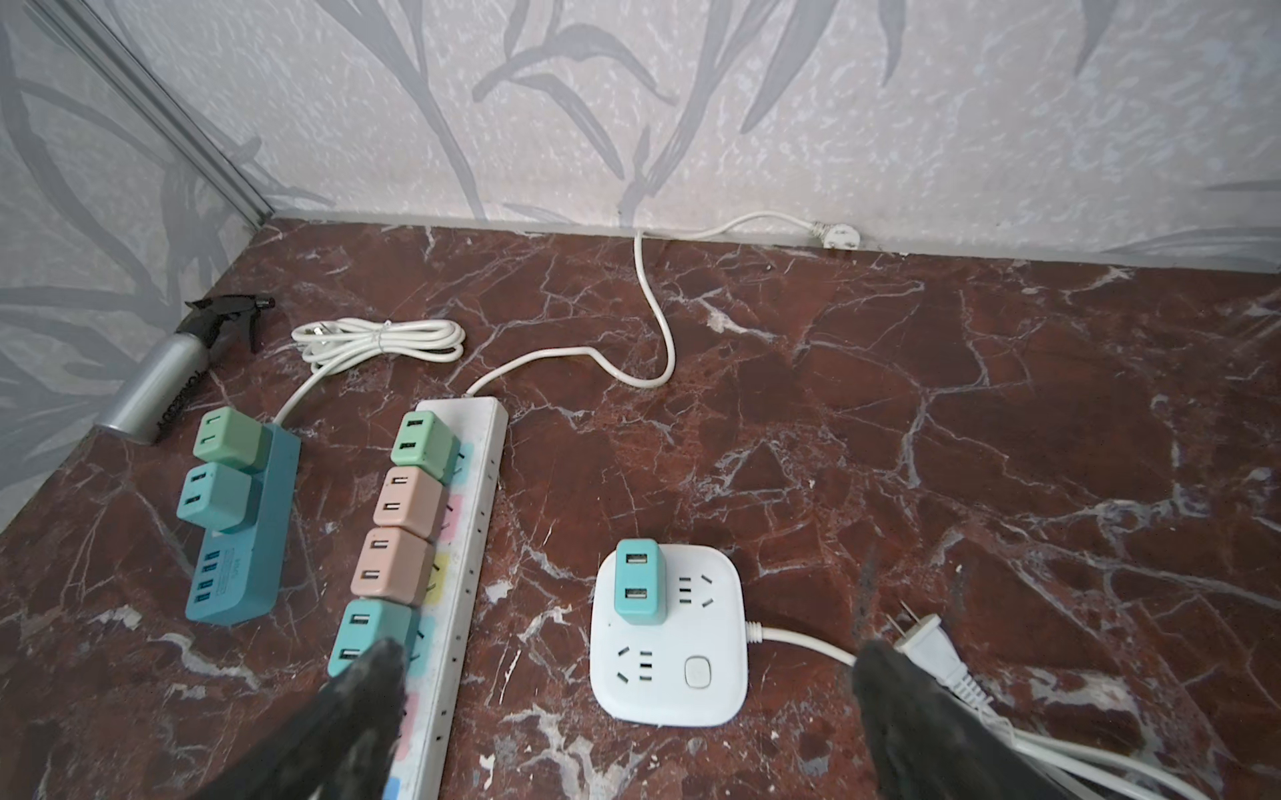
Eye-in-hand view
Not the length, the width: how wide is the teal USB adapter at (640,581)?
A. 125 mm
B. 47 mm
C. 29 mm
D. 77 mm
C
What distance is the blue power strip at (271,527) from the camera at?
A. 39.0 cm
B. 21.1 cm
A
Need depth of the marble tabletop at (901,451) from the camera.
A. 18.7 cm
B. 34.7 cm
B
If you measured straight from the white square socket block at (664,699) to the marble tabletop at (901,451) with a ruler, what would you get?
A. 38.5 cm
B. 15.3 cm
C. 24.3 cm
C
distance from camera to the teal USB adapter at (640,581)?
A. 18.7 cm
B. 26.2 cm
B
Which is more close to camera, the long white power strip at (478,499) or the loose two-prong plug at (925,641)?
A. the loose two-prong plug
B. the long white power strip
A
